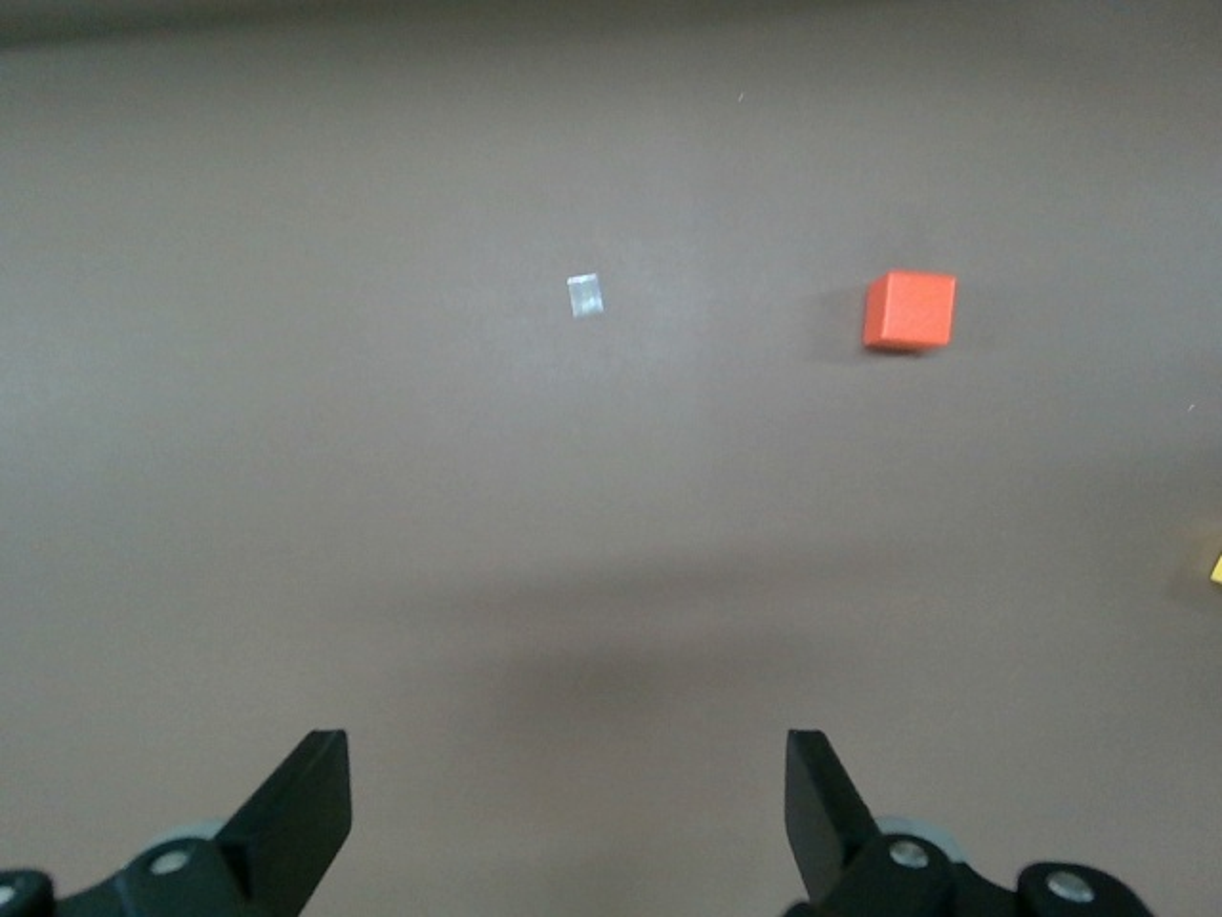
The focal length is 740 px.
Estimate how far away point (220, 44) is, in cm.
57.2
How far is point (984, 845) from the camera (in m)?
0.612
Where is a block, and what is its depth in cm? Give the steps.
Position in the image: (909, 306)
Endpoints: (865, 307), (951, 315)
Apparent span = √((951 − 865)² + (315 − 307)²) = 86 px
Actual span ≈ 6.0 cm
Distance from the camera = focal length × actual span / apparent span = 740 × 6.0 / 86 = 51.6 cm
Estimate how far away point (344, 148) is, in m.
0.576
